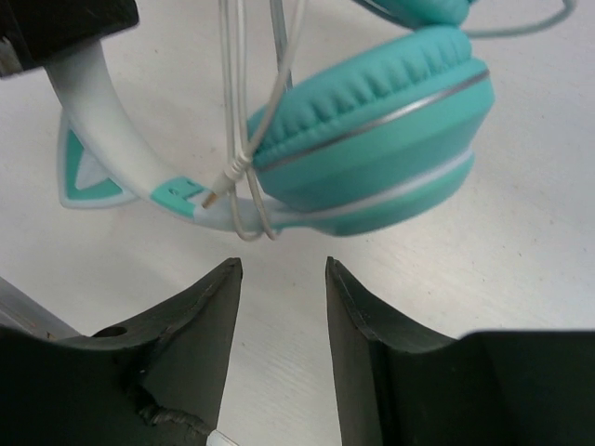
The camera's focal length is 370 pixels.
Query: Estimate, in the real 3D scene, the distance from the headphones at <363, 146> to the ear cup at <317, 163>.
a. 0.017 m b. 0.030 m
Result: a. 0.017 m
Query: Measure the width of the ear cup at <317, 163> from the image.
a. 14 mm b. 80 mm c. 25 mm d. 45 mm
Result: d. 45 mm
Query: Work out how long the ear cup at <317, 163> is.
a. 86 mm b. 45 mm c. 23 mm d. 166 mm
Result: a. 86 mm
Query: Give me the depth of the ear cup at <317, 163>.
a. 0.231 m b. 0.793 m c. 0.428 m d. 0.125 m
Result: d. 0.125 m
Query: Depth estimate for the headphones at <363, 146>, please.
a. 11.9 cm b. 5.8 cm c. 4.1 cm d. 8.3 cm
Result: a. 11.9 cm
